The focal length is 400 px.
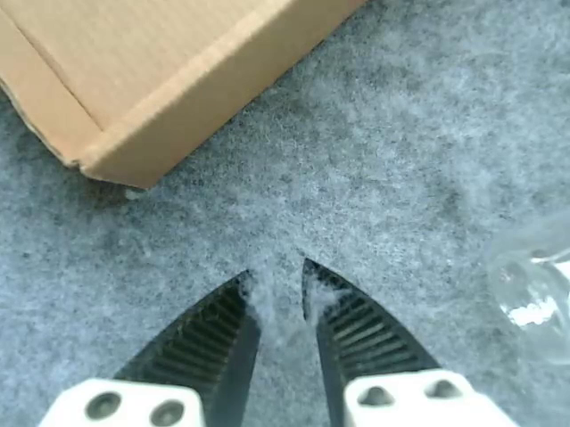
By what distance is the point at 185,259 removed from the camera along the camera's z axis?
0.13 m

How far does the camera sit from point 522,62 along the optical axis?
132 mm

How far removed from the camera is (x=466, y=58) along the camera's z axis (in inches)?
5.24

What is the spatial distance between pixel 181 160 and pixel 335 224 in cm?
5.6

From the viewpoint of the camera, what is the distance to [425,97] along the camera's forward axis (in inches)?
5.24

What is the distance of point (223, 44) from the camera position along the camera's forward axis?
0.09 meters

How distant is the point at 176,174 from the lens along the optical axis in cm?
13.5

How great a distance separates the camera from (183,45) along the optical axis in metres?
0.14

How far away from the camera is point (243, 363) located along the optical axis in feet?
0.34

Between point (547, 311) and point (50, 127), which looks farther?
point (547, 311)

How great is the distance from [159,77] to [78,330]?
8.8cm

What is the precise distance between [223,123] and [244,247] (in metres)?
0.04

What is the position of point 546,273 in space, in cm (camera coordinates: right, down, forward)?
(8.3, 1.9, 12.9)

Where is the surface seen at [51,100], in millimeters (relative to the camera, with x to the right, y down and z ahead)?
(-65, -32, 112)

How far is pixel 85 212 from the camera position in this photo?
0.446 ft

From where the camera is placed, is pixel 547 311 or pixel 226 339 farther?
pixel 547 311

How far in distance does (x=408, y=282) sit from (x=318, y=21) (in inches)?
3.32

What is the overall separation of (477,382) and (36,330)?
14.5 centimetres

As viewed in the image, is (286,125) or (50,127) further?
(286,125)

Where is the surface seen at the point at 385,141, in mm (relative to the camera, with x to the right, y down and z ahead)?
(33, -24, 133)

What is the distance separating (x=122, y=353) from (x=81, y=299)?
0.074 ft
